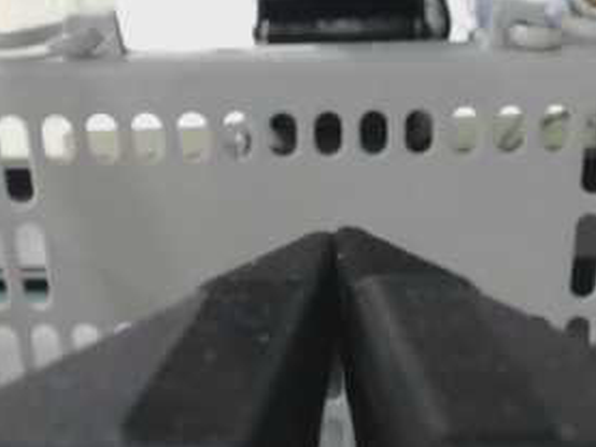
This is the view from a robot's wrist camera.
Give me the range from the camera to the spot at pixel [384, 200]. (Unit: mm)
Looks like 440 millimetres.
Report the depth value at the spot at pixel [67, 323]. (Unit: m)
Its depth is about 0.457 metres.
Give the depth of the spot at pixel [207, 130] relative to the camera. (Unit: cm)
Roughly 42.6 centimetres.
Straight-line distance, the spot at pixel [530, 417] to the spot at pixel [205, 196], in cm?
Close to 35.2 centimetres.
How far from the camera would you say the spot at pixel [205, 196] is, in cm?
Looks like 43.9 centimetres.
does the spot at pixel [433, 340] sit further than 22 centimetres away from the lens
no
